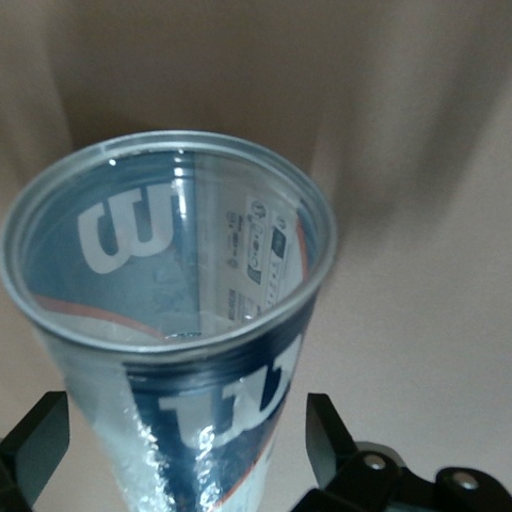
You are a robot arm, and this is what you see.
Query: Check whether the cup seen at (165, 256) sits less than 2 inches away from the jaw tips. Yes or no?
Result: No.
